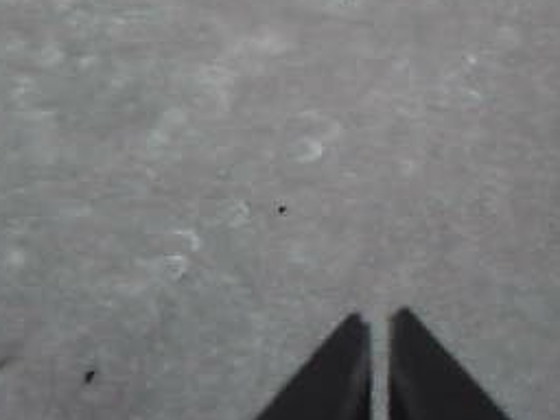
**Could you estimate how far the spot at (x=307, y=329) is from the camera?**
It's 0.290 m away.

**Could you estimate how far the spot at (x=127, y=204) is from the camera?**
It's 0.338 m away.

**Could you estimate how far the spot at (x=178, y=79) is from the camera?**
It's 0.400 m away.

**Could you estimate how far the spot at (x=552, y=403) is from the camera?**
It's 0.266 m away.

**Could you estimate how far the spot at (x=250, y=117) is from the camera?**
It's 0.377 m away.

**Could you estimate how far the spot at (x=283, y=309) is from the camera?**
It's 0.297 m away.

